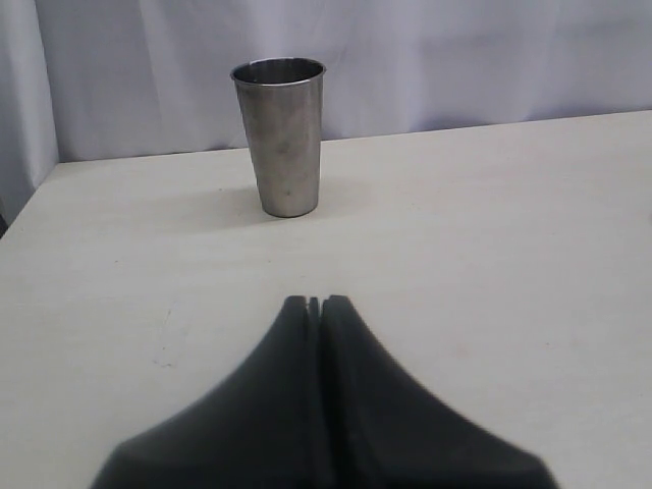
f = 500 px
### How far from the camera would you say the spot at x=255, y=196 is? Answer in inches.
Approximately 22.0 in.

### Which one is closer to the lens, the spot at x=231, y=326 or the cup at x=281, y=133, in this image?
Closer: the spot at x=231, y=326

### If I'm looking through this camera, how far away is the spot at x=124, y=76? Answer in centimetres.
It's about 60.9 cm away.

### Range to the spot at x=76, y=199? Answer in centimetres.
Roughly 57.5 cm from the viewpoint.

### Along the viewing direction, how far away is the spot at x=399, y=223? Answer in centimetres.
About 49.4 cm from the camera.

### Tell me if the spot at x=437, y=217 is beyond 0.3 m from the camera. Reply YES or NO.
YES

